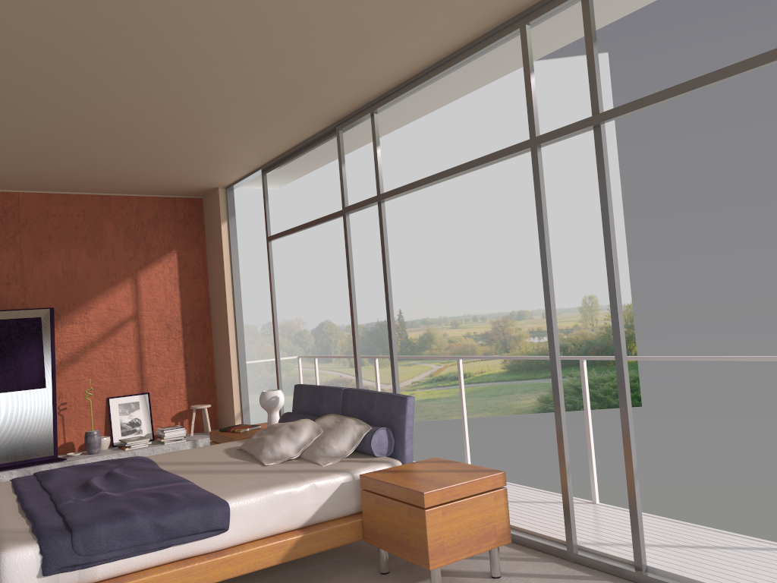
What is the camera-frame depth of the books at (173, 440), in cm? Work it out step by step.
Edge pixels: (158, 440), (185, 437)
Physical size parallel to the image plane ≈ 31.0 cm
Apparent size = √((185 − 158)² + (440 − 437)²) = 27 px
Focal length ≈ 670 px
Distance = focal length × physical size ÷ apparent size = 670 × 31.0 ÷ 27 = 769.3 cm
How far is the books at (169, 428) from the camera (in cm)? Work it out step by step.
Edge pixels: (156, 429), (185, 429)
Physical size parallel to the image plane ≈ 33.9 cm
Apparent size = 185 − 156 = 29 px
Distance = focal length × physical size ÷ apparent size = 670 × 33.9 ÷ 29 = 783.2 cm
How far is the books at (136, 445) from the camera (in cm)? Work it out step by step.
Edge pixels: (119, 447), (150, 443)
Physical size parallel to the image plane ≈ 34.7 cm
Apparent size = √((150 − 119)² + (447 − 443)²) = 31 px
Distance = focal length × physical size ÷ apparent size = 670 × 34.7 ÷ 31 = 750.0 cm
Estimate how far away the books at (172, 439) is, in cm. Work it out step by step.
Edge pixels: (159, 440), (185, 437)
Physical size parallel to the image plane ≈ 30.0 cm
Apparent size = √((185 − 159)² + (440 − 437)²) = 26 px
Distance = focal length × physical size ÷ apparent size = 670 × 30.0 ÷ 26 = 773.1 cm
